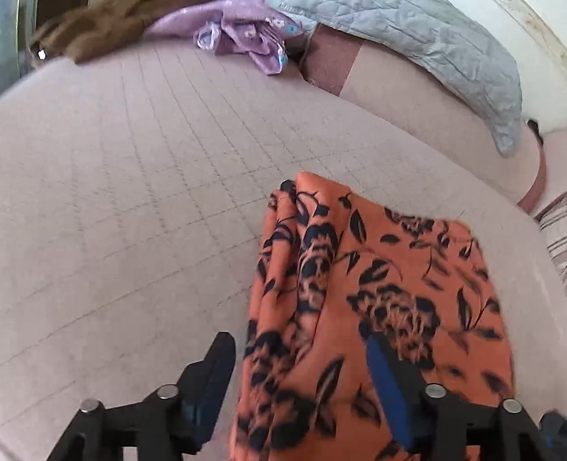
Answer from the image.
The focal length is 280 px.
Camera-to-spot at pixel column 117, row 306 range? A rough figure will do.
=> 17 cm.
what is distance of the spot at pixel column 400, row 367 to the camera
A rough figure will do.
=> 8 cm.
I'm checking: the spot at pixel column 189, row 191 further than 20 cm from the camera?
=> Yes.
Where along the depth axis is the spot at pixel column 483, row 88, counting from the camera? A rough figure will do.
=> 42 cm.
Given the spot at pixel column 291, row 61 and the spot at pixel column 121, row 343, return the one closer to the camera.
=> The spot at pixel column 121, row 343.
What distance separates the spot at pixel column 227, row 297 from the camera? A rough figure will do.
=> 20 cm.
